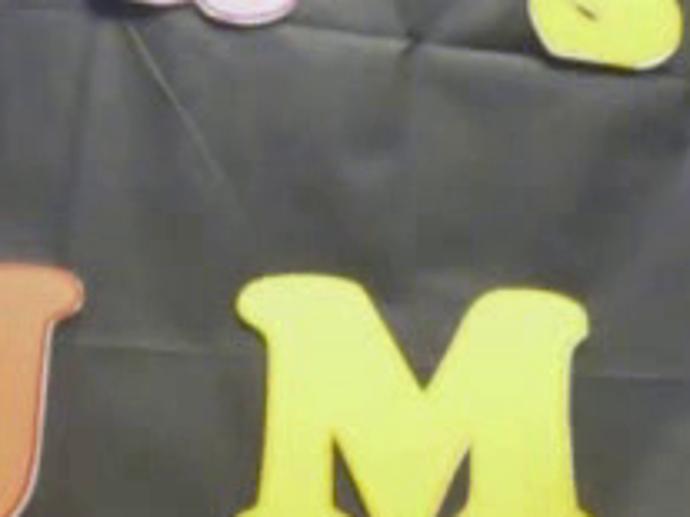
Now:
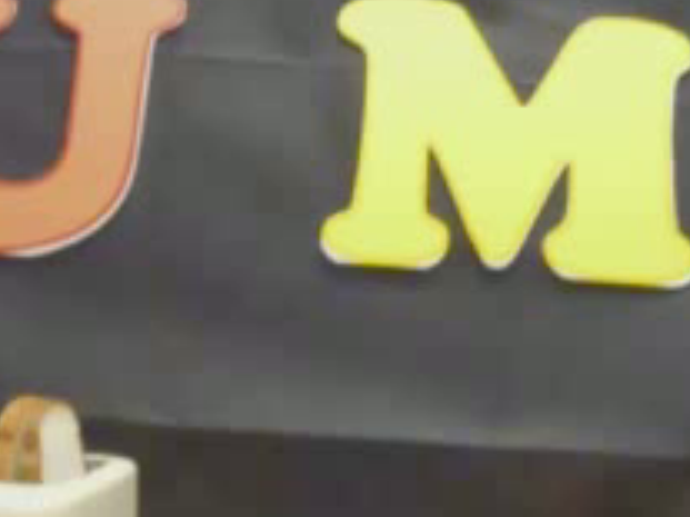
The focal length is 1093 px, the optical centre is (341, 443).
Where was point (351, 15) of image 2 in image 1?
[251, 297]
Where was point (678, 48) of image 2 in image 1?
[573, 317]
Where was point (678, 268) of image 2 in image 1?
out of view
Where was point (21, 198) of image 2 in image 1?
out of view
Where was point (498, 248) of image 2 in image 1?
out of view
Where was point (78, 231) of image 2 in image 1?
out of view
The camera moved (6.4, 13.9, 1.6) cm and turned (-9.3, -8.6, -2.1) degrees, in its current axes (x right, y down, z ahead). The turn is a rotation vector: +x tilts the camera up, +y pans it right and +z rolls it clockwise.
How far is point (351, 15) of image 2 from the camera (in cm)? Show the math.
In image 1: (251, 297)
Lens distortion: too large to triangulate
Depth ~ 94.7 cm
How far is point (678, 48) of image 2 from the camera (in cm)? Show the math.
In image 1: (573, 317)
Lens distortion: too large to triangulate
Depth ~ 95.3 cm
